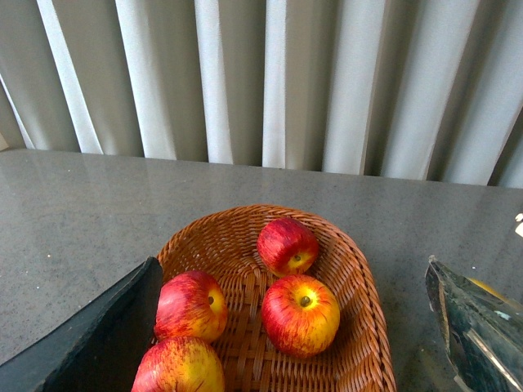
Question: Is the wicker basket at (216,244) positioned less than 0.1 metres from the arm's fingertips?
1. No 2. Yes
Answer: 1.

